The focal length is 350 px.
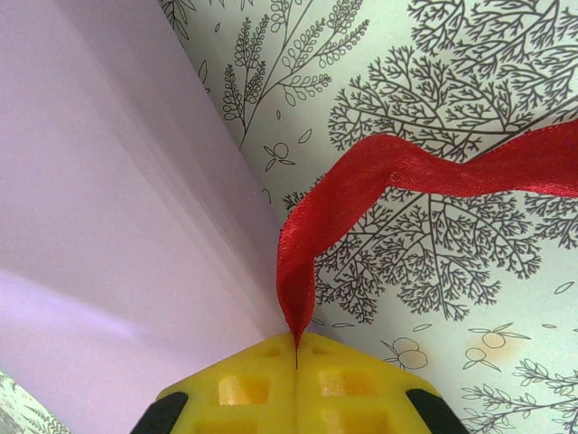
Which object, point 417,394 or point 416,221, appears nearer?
point 417,394

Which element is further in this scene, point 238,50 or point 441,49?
point 238,50

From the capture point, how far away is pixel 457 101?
96 millimetres

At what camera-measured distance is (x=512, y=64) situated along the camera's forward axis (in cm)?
8.8

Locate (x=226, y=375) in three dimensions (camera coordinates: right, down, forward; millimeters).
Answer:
(-13, 32, 70)

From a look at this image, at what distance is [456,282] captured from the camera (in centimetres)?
11.6

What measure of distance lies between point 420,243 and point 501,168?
34 mm

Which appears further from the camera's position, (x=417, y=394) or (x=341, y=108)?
(x=341, y=108)

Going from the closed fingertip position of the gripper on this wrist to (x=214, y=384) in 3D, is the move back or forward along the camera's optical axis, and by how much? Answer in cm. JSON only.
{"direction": "back", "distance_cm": 2.7}

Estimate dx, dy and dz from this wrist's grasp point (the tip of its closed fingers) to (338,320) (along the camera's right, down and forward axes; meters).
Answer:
(0.018, 0.007, 0.050)

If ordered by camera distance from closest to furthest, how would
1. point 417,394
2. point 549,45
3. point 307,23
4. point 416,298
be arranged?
point 417,394, point 549,45, point 307,23, point 416,298

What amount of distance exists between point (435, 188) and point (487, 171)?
0.014 m

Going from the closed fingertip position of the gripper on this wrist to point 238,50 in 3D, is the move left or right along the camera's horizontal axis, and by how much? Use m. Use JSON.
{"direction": "left", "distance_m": 0.019}

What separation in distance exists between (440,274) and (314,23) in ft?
0.291

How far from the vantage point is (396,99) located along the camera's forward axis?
0.336 ft

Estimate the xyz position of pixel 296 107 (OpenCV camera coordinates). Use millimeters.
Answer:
(2, -36, 116)

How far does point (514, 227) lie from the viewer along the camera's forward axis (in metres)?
0.102

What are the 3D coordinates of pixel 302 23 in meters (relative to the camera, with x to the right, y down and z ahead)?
(0.003, -0.058, 0.105)

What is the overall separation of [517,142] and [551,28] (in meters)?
0.027

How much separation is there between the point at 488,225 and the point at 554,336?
0.042m

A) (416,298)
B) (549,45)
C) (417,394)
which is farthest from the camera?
(416,298)

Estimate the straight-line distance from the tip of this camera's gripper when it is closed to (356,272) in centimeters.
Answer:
4.7

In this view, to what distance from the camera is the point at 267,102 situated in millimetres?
120

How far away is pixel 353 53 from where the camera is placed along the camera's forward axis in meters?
0.102

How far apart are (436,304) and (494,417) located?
0.052 meters

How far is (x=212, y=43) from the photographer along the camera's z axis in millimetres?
120

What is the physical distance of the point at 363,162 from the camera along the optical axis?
0.102 meters
